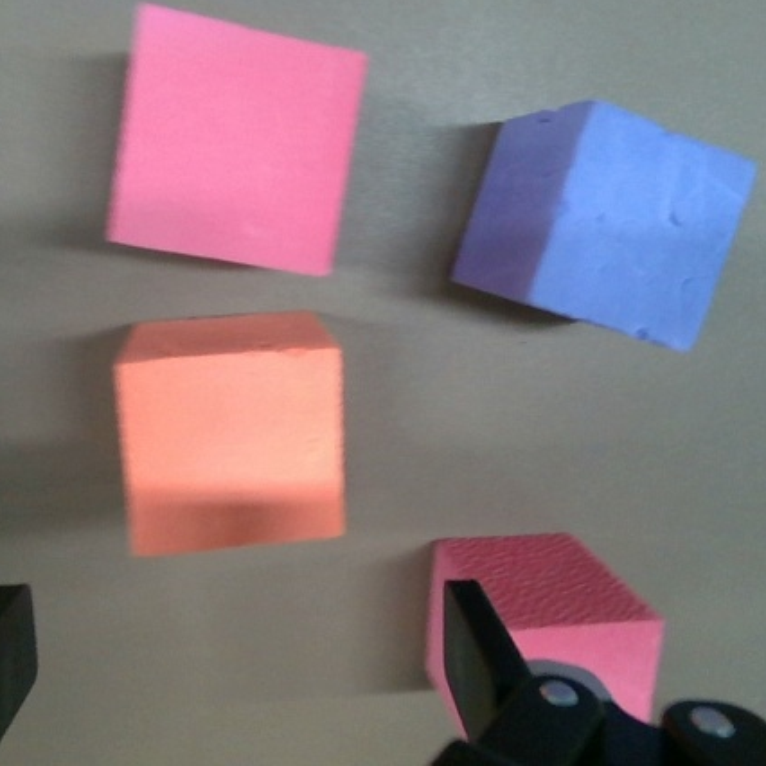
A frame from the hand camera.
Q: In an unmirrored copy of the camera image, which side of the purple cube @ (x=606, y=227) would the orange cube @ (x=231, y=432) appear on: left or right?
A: left
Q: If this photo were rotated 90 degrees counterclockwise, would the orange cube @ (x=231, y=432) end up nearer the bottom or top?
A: bottom
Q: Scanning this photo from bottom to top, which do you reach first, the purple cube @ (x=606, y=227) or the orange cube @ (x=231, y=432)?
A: the orange cube
